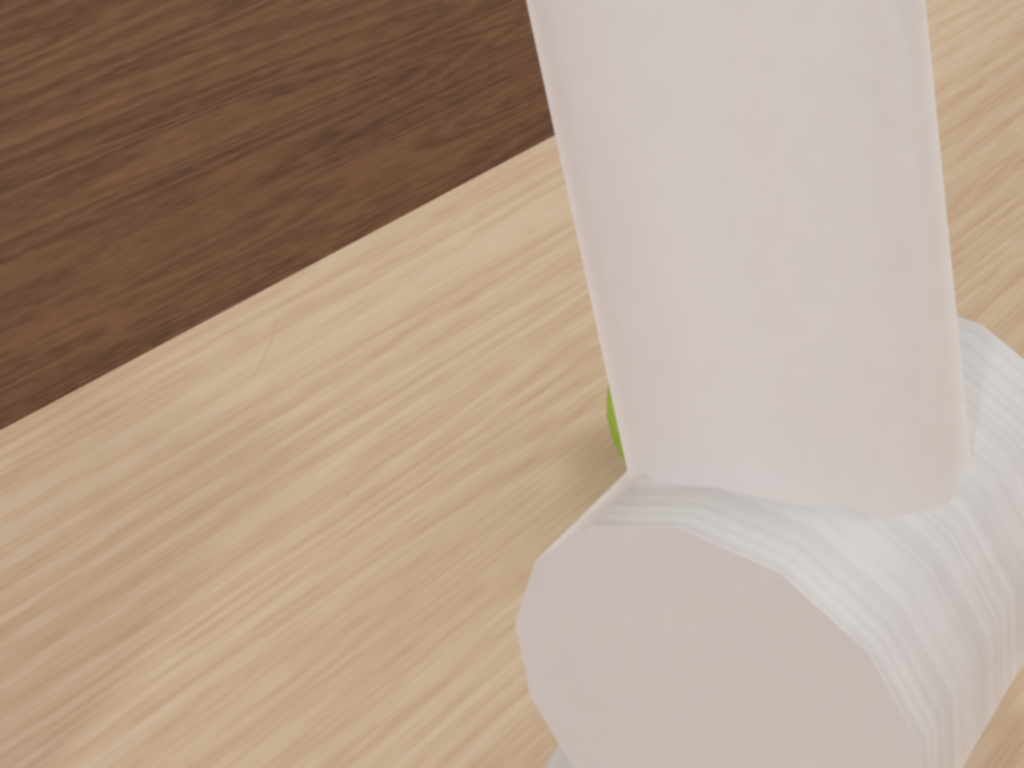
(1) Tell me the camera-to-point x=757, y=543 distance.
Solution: approx. 214 millimetres
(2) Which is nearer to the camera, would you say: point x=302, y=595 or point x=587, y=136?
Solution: point x=587, y=136
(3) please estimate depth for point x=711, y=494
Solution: approx. 223 millimetres
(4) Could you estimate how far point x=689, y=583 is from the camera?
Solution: approx. 221 millimetres
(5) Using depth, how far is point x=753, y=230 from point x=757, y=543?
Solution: approx. 45 millimetres
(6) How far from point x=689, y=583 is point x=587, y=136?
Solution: approx. 67 millimetres
